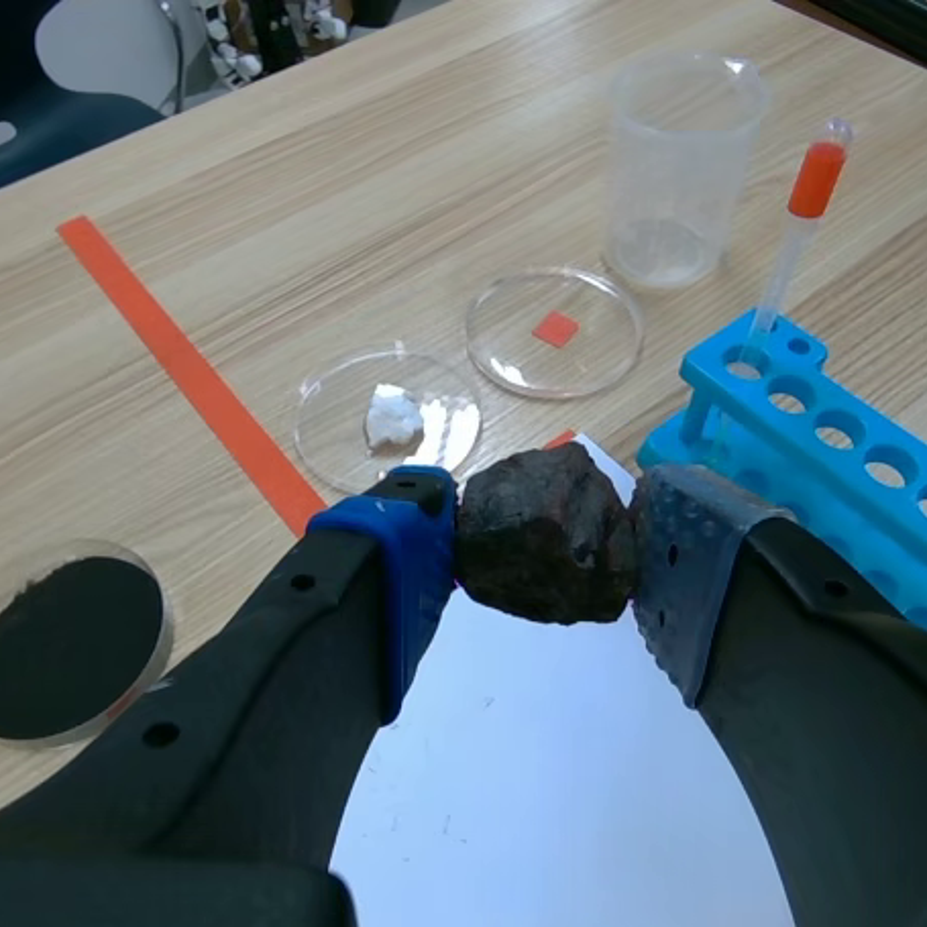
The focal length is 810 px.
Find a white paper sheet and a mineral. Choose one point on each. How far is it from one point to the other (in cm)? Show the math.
White paper sheet: at (569, 818), depth ≈ 28.8 cm
Mineral: at (547, 526), depth ≈ 12.9 cm
Offset in the image plane ≈ 11.2 cm
Depth offset = 28.8 − 12.9 = 15.9 cm
Distance = √(offset in the image plane² + depth offset²) = √(11.2² + 15.9²) = 19.4 cm
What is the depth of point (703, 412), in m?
0.34
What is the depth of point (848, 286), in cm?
43.9
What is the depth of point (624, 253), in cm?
43.3
